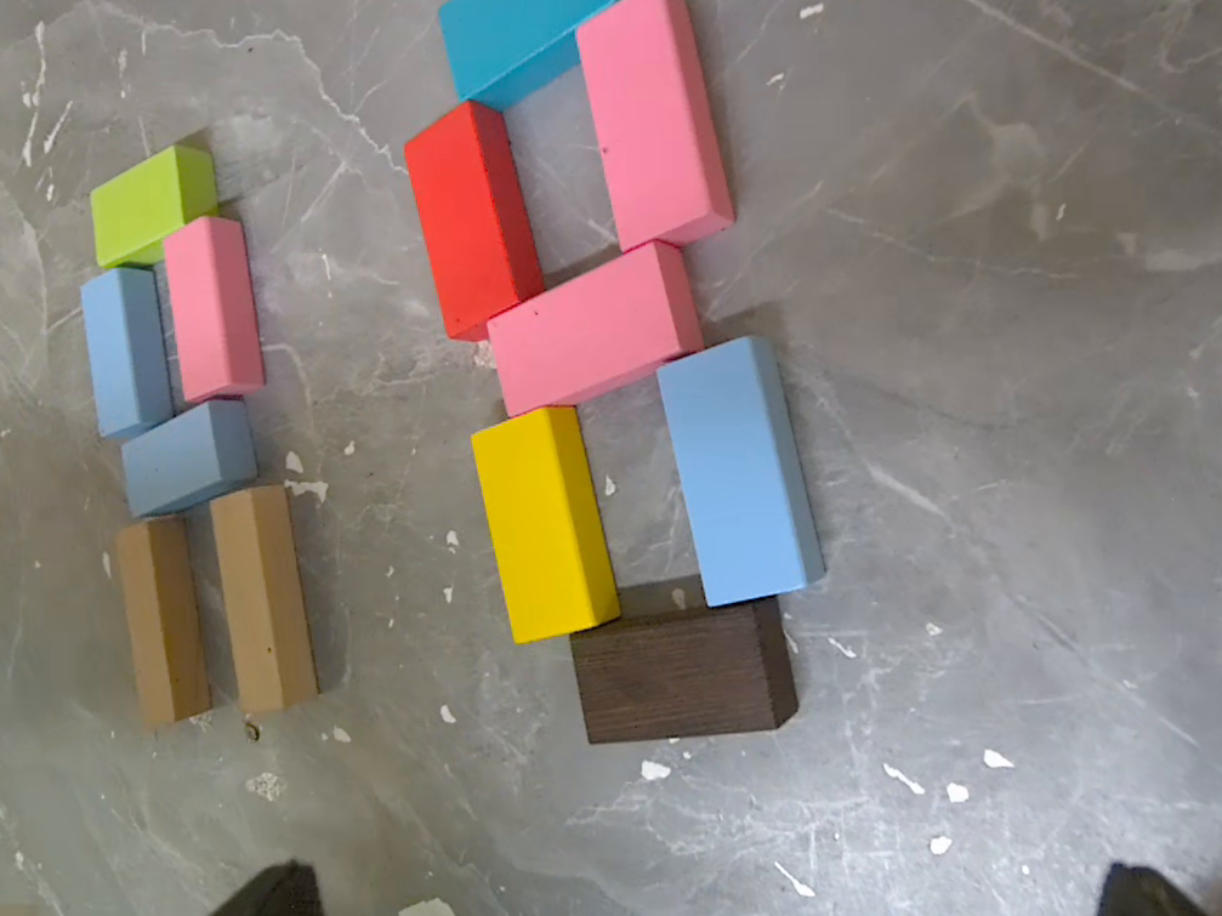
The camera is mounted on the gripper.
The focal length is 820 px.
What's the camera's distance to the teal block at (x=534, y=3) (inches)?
About 9.0 in
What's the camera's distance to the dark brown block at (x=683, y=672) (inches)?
About 8.5 in
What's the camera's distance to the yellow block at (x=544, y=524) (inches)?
About 9.2 in
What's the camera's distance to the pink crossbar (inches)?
About 8.8 in
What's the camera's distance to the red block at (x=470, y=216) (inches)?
About 9.5 in
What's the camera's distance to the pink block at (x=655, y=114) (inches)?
About 8.4 in
